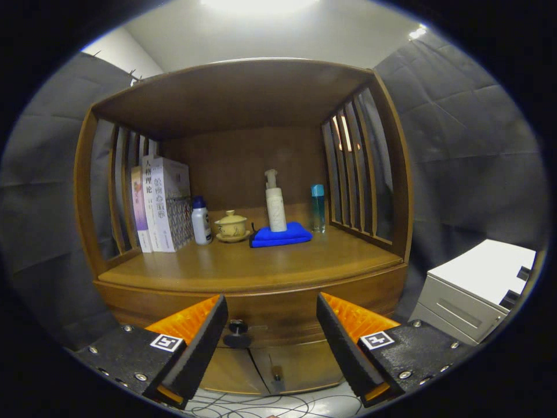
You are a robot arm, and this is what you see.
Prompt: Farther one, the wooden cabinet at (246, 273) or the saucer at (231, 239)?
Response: saucer

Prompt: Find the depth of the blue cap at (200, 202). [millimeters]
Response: 444

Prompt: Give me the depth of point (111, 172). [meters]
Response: 0.276

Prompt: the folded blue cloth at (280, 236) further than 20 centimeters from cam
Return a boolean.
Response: True

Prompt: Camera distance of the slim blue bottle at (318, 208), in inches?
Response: 19.8

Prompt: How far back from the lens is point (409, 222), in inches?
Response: 9.4

